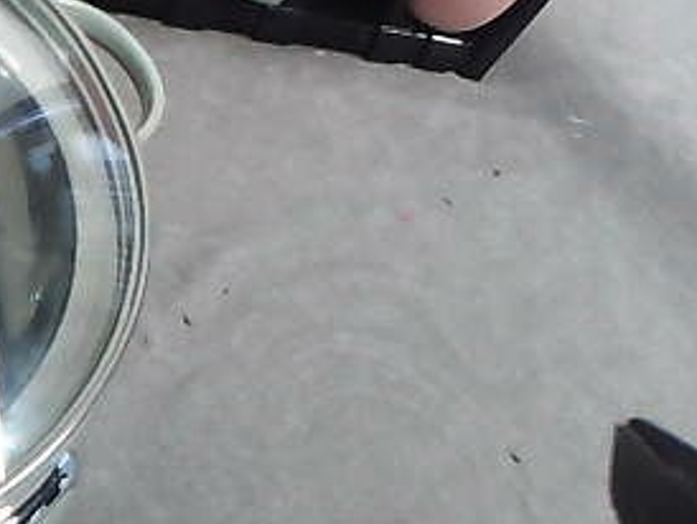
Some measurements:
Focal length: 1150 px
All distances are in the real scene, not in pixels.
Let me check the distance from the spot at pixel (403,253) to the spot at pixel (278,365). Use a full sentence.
distance from the spot at pixel (403,253) to the spot at pixel (278,365) is roughly 11.6 centimeters

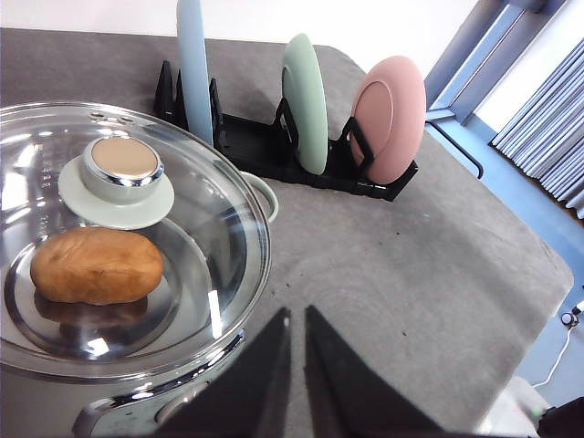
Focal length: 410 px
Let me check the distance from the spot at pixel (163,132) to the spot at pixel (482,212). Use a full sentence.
distance from the spot at pixel (163,132) to the spot at pixel (482,212) is roughly 69.0 centimeters

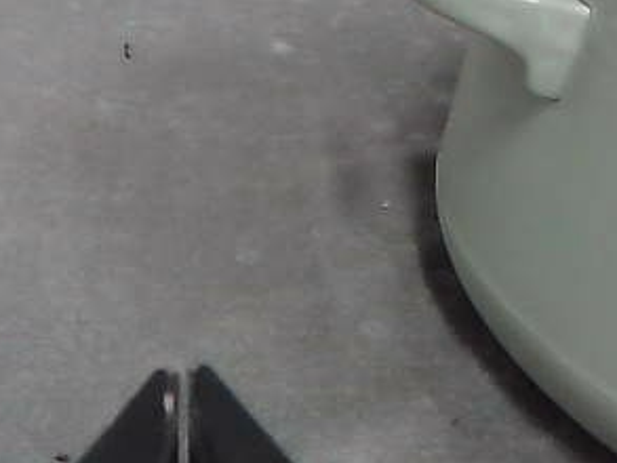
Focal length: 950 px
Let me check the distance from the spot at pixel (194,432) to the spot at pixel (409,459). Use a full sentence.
distance from the spot at pixel (194,432) to the spot at pixel (409,459) is roughly 17.4 centimeters

